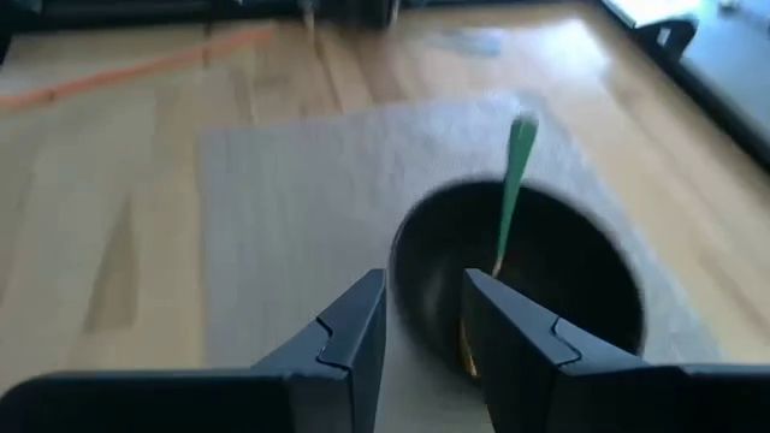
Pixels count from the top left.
[request] Along the hand's own axes, what displacement gets it to the green utensil near column 522, row 136? [cm]
[reply] Estimate: 7.1 cm to the right, 1.8 cm up and 15.0 cm forward.
[request] Left of the end effector or right of it, where's the dark bowl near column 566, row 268?
[reply] Right.
[request] Question for the scene: gripper goes 8 cm ahead in its facing direction — is the dark bowl still beyond it? True or false?
[reply] True.
